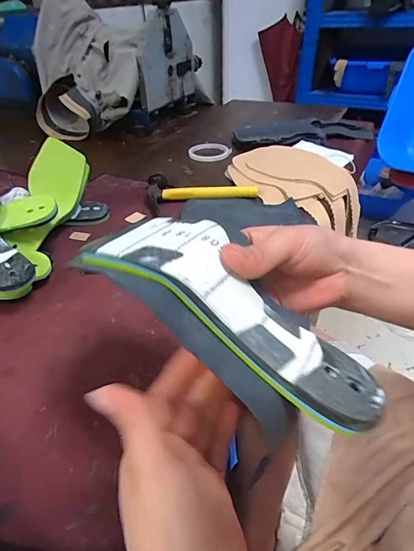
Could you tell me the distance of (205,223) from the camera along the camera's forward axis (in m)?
0.261

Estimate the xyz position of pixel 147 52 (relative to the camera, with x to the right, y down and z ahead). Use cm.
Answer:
(-13.7, -51.7, 83.7)

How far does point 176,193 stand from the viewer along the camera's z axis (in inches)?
25.23

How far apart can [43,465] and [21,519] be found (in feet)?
0.129

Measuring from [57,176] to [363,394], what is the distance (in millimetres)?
531

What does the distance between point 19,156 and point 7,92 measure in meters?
0.279

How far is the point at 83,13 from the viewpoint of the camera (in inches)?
39.19

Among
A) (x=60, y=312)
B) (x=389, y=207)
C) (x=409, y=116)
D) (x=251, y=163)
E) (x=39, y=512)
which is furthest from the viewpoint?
(x=389, y=207)

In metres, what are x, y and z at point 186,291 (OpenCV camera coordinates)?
(-0.012, 0.009, 0.203)

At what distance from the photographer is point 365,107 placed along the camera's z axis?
181.9cm

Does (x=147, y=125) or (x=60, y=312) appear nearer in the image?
(x=60, y=312)

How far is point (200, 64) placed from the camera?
3.364 ft

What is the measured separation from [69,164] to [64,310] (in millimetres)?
256

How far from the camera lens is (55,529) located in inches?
10.49

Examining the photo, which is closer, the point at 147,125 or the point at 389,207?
the point at 147,125

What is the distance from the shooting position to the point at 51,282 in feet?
1.592

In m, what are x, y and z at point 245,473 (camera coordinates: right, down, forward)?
(0.030, 0.158, 0.287)

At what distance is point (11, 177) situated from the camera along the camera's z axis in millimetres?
759

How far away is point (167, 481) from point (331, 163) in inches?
27.59

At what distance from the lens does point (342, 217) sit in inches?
26.17

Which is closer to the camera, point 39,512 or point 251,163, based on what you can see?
point 39,512

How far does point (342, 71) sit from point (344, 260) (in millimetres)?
2050

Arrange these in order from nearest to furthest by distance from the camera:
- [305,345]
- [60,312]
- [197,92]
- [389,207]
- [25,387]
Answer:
1. [305,345]
2. [25,387]
3. [60,312]
4. [197,92]
5. [389,207]
